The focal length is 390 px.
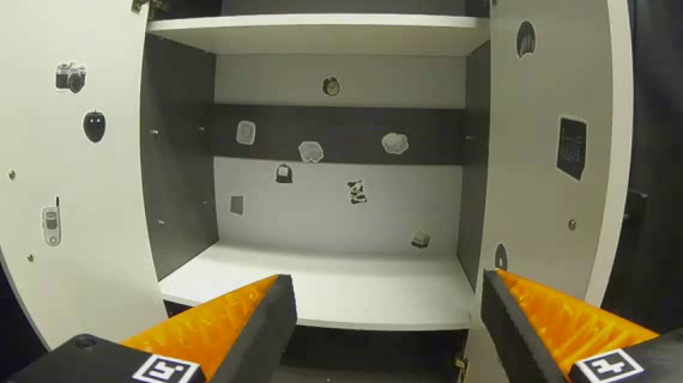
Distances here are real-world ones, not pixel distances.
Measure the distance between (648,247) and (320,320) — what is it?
897 millimetres

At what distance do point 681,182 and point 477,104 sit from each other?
2.263 ft

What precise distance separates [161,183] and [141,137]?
98 mm

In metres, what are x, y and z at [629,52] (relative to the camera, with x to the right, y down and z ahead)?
(0.157, -0.078, 0.154)

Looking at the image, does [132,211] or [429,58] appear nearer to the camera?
[132,211]

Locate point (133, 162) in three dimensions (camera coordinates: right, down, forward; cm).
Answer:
(-28.5, -2.9, 47.4)

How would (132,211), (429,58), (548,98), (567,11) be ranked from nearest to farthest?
1. (567,11)
2. (548,98)
3. (132,211)
4. (429,58)

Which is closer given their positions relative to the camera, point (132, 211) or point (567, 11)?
point (567, 11)

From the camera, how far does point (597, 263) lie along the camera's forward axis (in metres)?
0.187

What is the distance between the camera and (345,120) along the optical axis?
72.0 centimetres

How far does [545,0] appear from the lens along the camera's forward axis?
0.755 feet

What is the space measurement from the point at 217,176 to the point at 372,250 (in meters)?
0.356

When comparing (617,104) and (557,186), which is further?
(557,186)

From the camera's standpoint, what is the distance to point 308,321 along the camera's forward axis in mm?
522

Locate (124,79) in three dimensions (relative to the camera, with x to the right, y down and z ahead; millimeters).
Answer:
(-287, -144, 423)

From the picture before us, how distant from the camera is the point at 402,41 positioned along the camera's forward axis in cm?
52.3

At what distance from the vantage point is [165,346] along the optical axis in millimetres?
103

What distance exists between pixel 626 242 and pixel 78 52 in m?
1.275

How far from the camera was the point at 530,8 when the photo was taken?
0.265 m

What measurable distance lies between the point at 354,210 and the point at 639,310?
2.884 feet

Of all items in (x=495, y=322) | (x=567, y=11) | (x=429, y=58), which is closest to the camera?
(x=495, y=322)

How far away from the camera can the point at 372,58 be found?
0.685 m

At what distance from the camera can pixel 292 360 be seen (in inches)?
26.82
